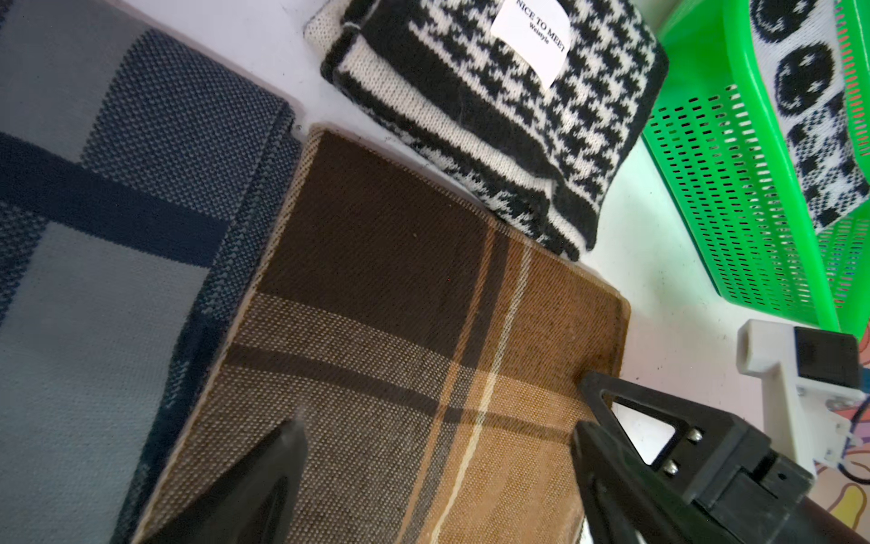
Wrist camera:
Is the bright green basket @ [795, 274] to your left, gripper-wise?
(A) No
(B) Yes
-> (A) No
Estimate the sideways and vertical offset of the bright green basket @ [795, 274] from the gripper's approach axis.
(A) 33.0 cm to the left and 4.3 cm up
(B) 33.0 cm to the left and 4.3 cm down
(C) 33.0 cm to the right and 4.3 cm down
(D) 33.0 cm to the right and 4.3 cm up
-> (C) 33.0 cm to the right and 4.3 cm down
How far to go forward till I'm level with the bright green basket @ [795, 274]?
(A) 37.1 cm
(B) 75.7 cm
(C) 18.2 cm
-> (C) 18.2 cm
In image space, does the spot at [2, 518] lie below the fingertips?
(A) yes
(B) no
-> (A) yes
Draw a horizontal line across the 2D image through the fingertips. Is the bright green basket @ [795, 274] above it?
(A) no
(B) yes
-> (B) yes
